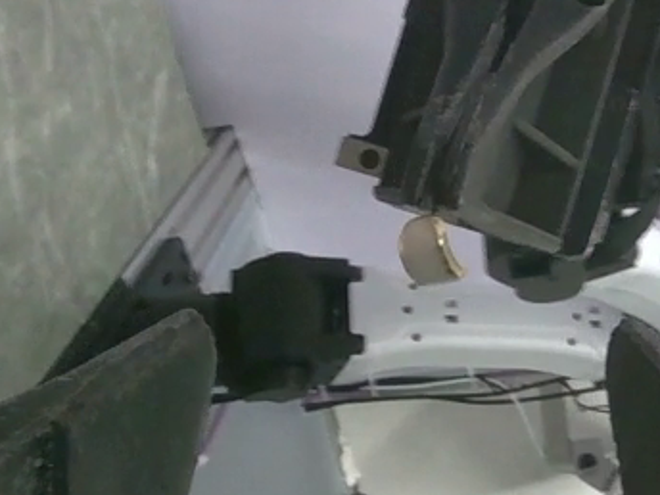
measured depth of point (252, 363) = 0.514 meters
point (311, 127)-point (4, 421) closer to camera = Point (4, 421)
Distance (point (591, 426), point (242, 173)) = 0.487 meters
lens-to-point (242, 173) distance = 0.819 meters
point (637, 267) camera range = 0.429 meters
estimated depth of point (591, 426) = 0.928 meters
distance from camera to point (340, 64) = 0.757 meters
